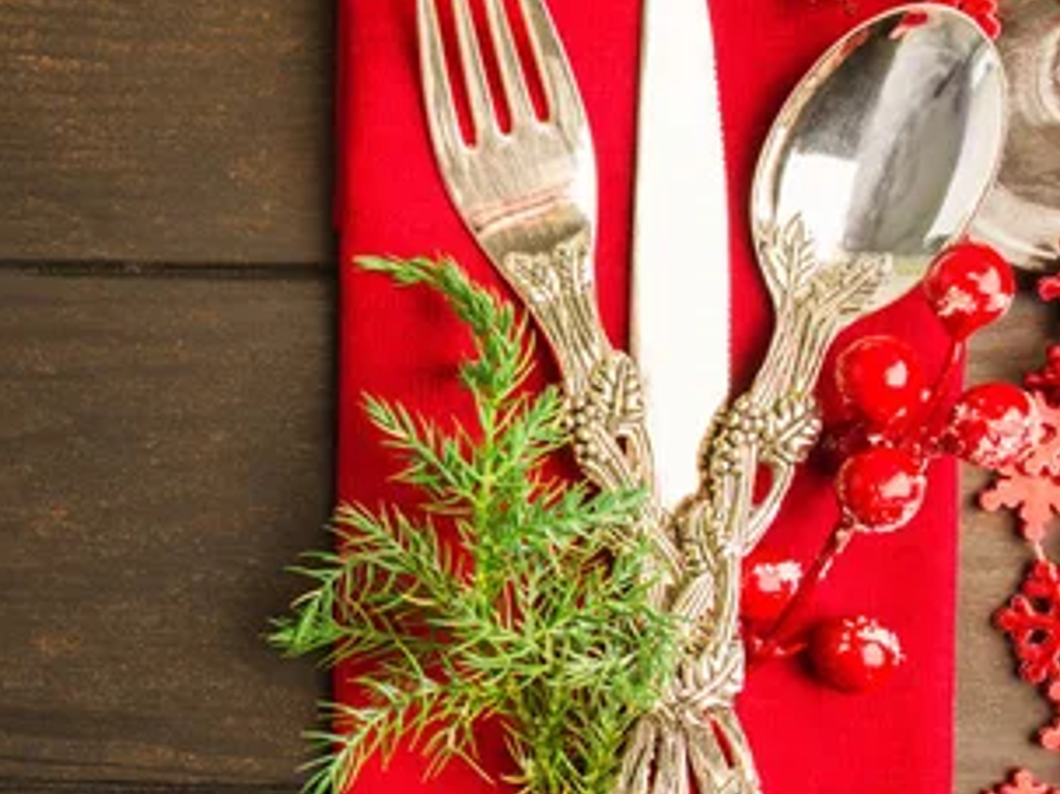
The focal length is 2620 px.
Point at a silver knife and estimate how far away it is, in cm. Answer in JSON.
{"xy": [680, 222], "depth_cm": 48.5}
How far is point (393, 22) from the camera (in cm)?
49.4
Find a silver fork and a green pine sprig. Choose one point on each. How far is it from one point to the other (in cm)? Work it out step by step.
Silver fork: pixel (680, 750), depth ≈ 47.9 cm
Green pine sprig: pixel (488, 589), depth ≈ 47.1 cm
Difference across the image ≈ 4.7 cm
Depth difference = 47.9 − 47.1 = 0.8 cm
Straight-line distance = √(difference across the image² + depth difference²) = √(4.7² + 0.8²) = 4.8 cm
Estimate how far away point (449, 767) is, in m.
0.494
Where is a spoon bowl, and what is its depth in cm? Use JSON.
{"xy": [886, 141], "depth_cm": 48.0}
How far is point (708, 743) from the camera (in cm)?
47.9
